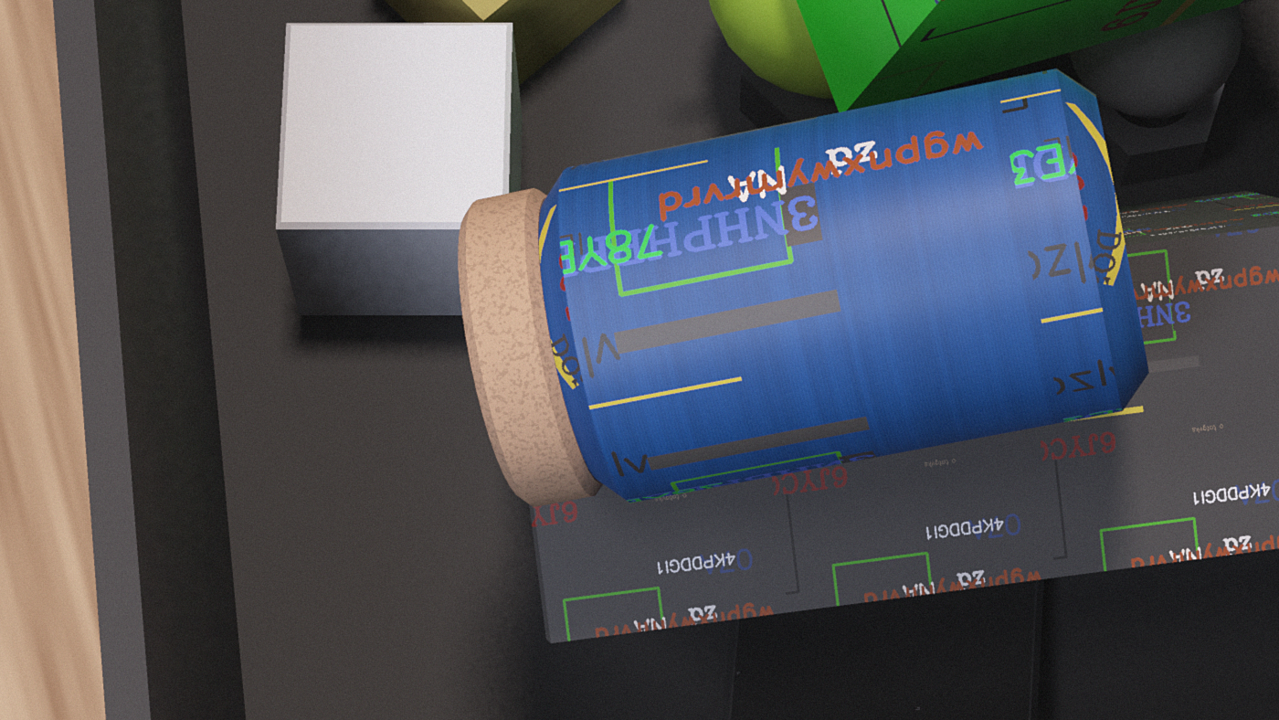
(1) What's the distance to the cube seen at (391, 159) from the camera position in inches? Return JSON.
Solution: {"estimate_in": 29.0}
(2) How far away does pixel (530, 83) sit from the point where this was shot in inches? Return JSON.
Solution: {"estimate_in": 31.5}
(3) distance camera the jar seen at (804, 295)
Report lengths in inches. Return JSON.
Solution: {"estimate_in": 22.9}
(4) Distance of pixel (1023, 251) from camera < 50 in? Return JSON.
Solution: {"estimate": true}
